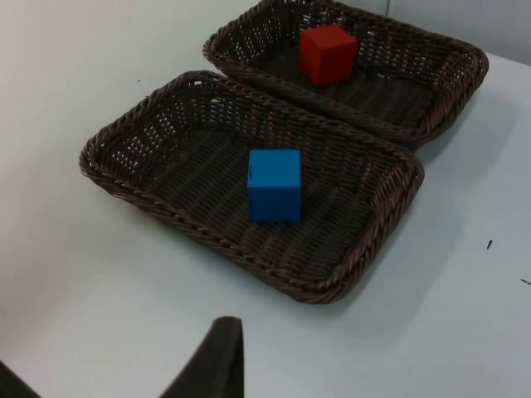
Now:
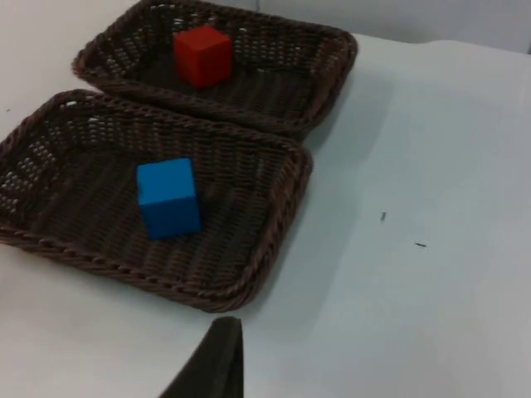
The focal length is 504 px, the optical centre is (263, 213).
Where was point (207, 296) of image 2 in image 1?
[298, 285]
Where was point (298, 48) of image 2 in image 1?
[423, 58]
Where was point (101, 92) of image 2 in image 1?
[226, 76]
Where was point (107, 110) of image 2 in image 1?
[229, 94]
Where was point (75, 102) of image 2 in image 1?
[201, 82]
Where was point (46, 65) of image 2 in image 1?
[177, 43]
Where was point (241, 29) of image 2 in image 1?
[368, 32]
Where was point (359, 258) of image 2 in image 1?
[455, 279]
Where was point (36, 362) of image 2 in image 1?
[131, 313]
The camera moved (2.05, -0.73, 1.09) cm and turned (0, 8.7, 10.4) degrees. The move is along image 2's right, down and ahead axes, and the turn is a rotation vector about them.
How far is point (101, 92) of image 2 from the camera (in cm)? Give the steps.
Match in image 1: (226, 76)
Lens distortion: small
Corrected for the turn = (226, 76) rotated by (0, -8.7, -10.4) degrees = (123, 89)
Disparity in x = 123 - 101 = 22 px
Pixels from centre = 123 - 263 = -140 px
Depth = (focal length * move right - pixels from centre * move ahead) / disparity = (504 * 2.05 - (-140) * 1.09) / 22 = (1033.2 - (-152.6)) / 22 = 1185.8 / 22 = 53.9 cm
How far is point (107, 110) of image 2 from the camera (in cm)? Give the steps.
Match in image 1: (229, 94)
Lens distortion: small
Corrected for the turn = (229, 94) rotated by (0, -8.7, -10.4) degrees = (129, 106)
Disparity in x = 129 - 107 = 22 px
Pixels from centre = 129 - 263 = -134 px
Depth = (focal length * move right - pixels from centre * move ahead) / disparity = (504 * 2.05 - (-134) * 1.09) / 22 = (1033.2 - (-146.06)) / 22 = 1179.26 / 22 = 53.6 cm
